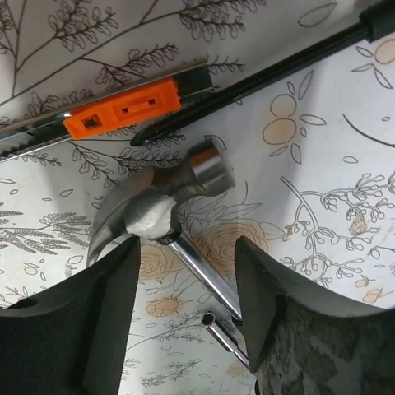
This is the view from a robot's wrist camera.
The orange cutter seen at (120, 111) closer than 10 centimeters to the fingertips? yep
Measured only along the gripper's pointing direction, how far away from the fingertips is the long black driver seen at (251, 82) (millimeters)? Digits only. 13
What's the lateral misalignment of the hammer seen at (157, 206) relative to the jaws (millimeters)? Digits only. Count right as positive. -10
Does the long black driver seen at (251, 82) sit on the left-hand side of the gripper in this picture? nope
